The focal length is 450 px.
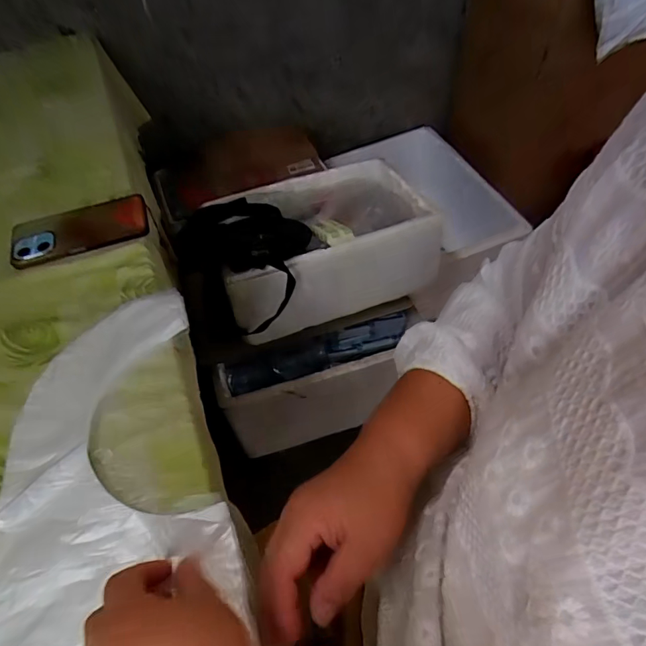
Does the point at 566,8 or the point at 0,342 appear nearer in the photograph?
the point at 0,342

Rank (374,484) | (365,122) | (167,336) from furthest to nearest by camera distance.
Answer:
(365,122)
(167,336)
(374,484)

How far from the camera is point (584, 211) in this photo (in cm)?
23.6

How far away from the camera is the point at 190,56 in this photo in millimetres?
1031

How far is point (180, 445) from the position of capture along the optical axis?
390mm

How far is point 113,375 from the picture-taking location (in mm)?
432

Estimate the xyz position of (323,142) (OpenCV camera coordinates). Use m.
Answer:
(0.000, -0.526, 1.401)

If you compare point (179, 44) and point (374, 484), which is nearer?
point (374, 484)

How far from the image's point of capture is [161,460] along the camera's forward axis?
38.1 cm

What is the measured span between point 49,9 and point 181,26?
238 mm

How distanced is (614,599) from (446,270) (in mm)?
1012

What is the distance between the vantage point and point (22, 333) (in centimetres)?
46.8

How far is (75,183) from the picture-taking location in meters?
0.642

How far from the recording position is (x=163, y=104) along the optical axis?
3.748ft

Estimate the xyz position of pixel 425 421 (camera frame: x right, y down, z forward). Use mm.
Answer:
(78, 77, 341)

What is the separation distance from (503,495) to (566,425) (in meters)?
0.050

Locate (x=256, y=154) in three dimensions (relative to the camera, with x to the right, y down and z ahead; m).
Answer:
(-0.161, -0.399, 1.131)

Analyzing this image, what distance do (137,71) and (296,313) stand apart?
65.0cm

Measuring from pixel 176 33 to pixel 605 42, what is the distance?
0.871 metres

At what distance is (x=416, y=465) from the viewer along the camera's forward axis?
0.329m

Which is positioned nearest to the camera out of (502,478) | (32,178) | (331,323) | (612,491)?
(612,491)

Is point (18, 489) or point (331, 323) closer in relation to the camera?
point (18, 489)

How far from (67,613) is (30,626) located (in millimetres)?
26
